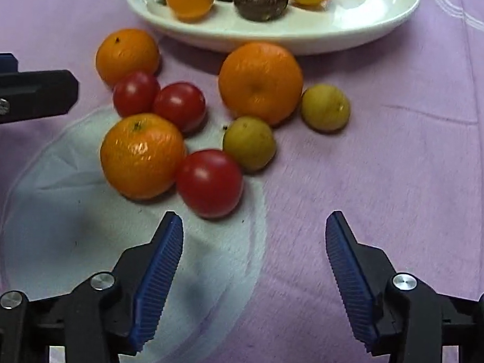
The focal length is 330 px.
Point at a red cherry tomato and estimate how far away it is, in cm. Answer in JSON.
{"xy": [210, 182], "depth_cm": 13.6}
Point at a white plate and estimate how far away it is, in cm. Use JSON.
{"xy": [360, 15], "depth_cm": 24.3}
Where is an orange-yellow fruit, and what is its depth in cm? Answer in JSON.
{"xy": [142, 151], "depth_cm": 14.0}
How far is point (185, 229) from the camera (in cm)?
14.6
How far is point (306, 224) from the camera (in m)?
0.145
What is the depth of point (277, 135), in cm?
17.9
